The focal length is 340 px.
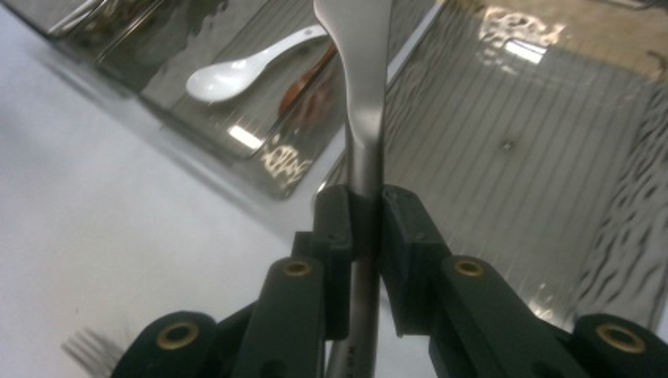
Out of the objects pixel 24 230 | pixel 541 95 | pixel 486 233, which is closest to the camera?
pixel 486 233

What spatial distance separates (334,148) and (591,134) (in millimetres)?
190

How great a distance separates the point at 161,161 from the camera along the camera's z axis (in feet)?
0.972

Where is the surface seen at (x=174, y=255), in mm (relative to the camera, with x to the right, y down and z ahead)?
(-123, 51, 262)

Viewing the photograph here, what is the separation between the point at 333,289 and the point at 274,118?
24.2 cm

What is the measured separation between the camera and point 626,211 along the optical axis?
7.95 inches

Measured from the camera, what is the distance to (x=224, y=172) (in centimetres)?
28.2

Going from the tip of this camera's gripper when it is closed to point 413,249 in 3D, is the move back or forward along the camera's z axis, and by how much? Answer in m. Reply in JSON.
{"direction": "back", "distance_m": 0.043}

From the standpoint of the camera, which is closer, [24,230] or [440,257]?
[440,257]

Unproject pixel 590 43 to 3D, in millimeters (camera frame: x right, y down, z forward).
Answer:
(208, -118, 275)

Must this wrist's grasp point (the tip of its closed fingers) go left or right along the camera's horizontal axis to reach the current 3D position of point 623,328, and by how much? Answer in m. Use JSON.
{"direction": "right", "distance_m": 0.035}

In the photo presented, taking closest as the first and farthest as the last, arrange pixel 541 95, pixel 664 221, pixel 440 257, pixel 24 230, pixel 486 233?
pixel 440 257 → pixel 664 221 → pixel 486 233 → pixel 541 95 → pixel 24 230

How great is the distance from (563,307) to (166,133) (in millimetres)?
332

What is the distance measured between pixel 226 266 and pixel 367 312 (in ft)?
0.613

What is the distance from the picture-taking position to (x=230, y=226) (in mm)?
265

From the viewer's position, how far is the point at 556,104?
0.262 metres

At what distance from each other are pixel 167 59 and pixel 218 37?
5.7cm

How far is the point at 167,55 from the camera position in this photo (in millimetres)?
286

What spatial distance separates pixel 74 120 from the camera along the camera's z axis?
1.077 feet

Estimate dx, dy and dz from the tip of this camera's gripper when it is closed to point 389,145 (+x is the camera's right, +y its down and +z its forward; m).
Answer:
(0.035, -0.040, 0.155)

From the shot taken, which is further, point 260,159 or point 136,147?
point 136,147

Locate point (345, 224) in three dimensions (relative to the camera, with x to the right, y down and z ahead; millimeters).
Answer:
(3, 8, 77)

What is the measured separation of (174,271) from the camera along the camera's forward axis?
258 millimetres

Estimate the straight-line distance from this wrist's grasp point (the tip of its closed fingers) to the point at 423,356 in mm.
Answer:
149

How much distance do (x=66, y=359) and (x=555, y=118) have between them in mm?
401

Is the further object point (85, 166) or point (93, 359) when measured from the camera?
point (85, 166)

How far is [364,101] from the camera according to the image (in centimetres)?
8.4
